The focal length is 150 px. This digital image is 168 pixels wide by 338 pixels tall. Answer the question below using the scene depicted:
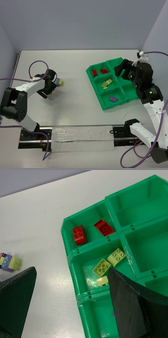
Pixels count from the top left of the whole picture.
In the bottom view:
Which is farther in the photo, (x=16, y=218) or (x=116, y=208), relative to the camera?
(x=16, y=218)

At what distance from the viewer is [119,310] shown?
0.356 ft

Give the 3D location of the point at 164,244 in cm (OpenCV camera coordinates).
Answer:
(21.1, -2.6, 41.0)

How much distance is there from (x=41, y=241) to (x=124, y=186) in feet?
1.152

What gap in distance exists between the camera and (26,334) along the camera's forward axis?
0.481 m

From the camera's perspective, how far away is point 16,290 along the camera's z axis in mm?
101

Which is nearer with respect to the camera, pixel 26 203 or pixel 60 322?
pixel 60 322

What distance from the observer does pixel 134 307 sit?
0.266 feet

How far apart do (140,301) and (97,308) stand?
0.370 metres

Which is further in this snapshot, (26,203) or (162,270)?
(26,203)

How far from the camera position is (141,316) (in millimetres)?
72

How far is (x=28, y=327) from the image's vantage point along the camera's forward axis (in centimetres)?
48.7

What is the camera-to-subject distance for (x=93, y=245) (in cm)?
40.0

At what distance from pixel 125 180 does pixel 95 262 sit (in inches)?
11.73

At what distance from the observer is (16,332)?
0.102 m

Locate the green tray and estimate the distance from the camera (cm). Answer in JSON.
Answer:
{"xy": [65, 237], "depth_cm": 48.6}

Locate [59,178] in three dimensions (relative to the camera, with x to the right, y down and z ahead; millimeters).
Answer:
(-104, -323, 635)

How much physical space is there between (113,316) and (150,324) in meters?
0.367
